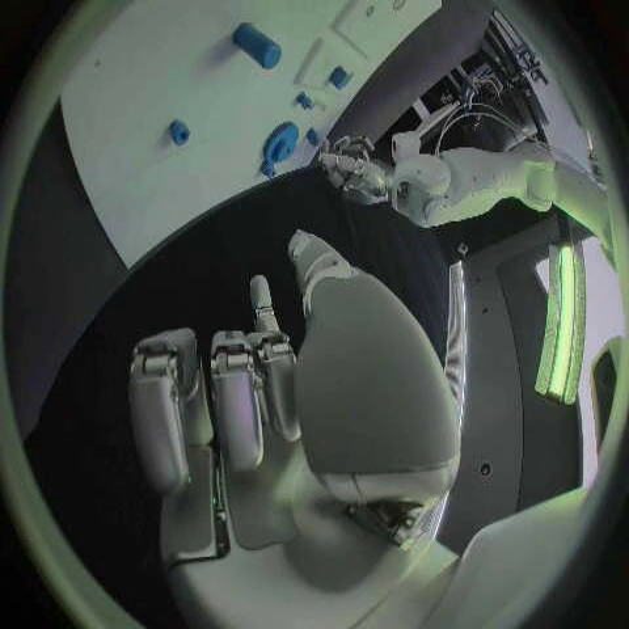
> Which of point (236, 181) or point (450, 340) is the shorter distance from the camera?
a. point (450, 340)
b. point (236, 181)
b. point (236, 181)
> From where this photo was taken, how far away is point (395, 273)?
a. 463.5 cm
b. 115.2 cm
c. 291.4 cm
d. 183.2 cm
b. 115.2 cm
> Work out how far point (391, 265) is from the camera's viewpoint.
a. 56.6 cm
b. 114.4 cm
b. 114.4 cm
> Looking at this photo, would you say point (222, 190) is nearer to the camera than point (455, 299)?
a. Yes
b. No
a. Yes
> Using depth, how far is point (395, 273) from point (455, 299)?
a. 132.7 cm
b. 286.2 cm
a. 132.7 cm
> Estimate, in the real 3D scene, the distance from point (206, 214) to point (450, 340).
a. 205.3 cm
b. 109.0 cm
a. 205.3 cm
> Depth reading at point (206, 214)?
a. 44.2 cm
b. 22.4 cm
b. 22.4 cm
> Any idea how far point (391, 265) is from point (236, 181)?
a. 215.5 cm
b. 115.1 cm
b. 115.1 cm
